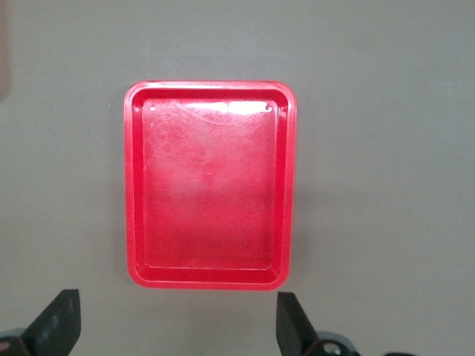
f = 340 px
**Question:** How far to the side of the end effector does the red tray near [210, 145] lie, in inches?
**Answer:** 1 in right

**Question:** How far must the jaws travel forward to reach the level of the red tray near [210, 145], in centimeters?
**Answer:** 39 cm

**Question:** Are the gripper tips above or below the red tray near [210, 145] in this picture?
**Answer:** below

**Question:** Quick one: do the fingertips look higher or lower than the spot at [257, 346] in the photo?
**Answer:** higher

